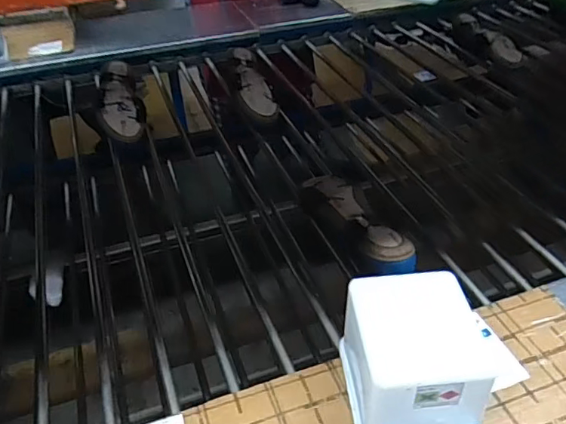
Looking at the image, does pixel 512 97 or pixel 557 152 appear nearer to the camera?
pixel 557 152

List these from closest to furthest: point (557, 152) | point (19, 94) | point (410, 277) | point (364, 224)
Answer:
point (410, 277), point (364, 224), point (557, 152), point (19, 94)

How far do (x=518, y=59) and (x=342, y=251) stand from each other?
764 mm

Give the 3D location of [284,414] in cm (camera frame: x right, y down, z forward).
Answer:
(0.2, 18.5, 46.3)

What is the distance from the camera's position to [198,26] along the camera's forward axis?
4.932 feet

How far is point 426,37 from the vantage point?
4.427 feet

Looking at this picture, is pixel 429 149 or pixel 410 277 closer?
pixel 410 277

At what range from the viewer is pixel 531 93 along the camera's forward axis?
3.459 feet

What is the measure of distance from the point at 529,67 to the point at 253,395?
1.017 meters

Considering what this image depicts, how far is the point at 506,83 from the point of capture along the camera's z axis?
1114mm

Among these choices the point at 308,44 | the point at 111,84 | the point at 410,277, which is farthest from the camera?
the point at 308,44

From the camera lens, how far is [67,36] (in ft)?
4.093

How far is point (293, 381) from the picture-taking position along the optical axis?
19.27 inches

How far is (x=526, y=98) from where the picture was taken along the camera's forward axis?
1.044m

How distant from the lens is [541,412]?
45.7 cm

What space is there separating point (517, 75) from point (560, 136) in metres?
0.271

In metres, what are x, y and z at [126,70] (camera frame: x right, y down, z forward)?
(-0.329, -0.297, 1.065)

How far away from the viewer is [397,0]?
1388mm

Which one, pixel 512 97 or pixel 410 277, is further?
pixel 512 97

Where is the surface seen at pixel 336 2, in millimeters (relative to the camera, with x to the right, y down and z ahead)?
(149, -578, 1399)

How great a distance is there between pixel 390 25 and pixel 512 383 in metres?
1.133

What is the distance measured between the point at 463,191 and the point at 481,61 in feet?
1.499

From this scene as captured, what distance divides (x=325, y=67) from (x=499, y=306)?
0.848 metres
